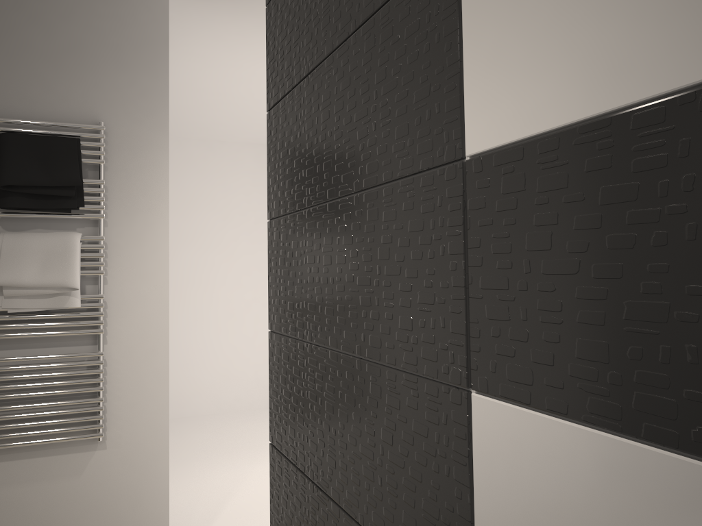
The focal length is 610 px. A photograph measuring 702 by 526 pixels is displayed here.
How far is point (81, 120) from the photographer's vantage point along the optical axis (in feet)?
8.13

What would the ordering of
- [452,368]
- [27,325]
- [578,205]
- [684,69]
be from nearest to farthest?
[684,69]
[578,205]
[452,368]
[27,325]

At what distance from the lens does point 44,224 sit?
2405 millimetres

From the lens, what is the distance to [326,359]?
117 cm

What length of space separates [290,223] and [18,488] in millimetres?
1773

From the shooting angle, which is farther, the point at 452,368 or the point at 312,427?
the point at 312,427

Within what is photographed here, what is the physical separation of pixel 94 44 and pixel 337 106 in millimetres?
1827

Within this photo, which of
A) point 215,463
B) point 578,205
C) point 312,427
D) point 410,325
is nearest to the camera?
point 578,205

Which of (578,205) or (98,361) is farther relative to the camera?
(98,361)

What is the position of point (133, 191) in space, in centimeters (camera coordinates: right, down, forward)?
(-91, -22, 254)

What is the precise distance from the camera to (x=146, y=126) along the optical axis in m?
2.58

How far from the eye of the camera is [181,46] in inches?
132

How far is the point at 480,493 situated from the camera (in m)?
0.70

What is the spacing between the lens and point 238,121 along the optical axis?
5.01m

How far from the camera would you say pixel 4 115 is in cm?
237

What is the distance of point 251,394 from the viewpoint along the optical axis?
5.71 meters

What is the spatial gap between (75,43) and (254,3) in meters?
0.82

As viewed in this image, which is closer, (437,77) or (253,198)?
(437,77)

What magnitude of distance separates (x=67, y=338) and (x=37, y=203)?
547 mm

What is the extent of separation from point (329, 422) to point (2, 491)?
1.82 meters

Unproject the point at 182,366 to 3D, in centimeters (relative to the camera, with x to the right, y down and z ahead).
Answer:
(-152, 112, 548)

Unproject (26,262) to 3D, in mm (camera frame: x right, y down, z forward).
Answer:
(-1224, 74, 2291)

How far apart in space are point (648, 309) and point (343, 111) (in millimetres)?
713
